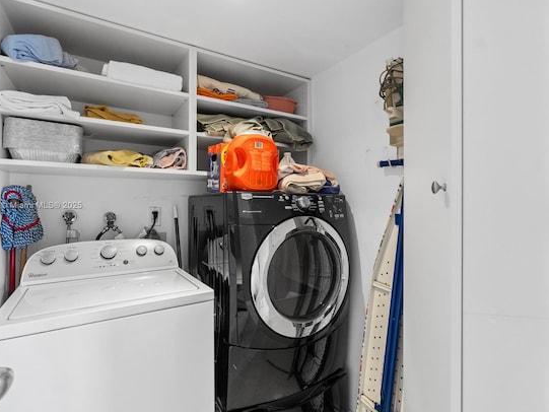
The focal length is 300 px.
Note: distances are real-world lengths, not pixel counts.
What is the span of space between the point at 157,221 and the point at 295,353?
3.94 feet

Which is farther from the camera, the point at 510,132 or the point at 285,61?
the point at 285,61

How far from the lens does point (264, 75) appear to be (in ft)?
6.95

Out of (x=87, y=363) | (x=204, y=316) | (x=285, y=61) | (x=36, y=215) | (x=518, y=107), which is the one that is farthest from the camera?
(x=285, y=61)

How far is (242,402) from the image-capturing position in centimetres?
151

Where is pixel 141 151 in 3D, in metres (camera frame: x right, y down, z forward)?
(-0.90, -0.37, 2.02)

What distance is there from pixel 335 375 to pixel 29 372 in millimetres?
1530

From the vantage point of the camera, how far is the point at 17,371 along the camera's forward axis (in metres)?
0.97

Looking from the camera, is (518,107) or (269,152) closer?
(518,107)

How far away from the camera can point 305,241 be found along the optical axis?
174cm

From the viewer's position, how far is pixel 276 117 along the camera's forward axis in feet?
6.98

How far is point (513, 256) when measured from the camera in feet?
2.04

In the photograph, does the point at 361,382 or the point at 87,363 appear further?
the point at 361,382

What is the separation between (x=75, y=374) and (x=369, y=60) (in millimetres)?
2080

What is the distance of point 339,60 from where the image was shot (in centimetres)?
199

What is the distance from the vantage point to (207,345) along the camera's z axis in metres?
1.32

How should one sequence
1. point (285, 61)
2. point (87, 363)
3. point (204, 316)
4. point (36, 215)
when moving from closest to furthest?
point (87, 363) → point (204, 316) → point (36, 215) → point (285, 61)

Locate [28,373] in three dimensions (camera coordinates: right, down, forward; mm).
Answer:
(-800, 548, 981)

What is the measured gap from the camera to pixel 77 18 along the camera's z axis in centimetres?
148

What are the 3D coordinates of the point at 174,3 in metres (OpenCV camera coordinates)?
(-0.48, -0.96, 1.42)

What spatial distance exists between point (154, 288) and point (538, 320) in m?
1.34

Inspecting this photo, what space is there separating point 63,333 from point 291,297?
1.05m

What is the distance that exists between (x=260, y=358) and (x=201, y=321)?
1.46 ft
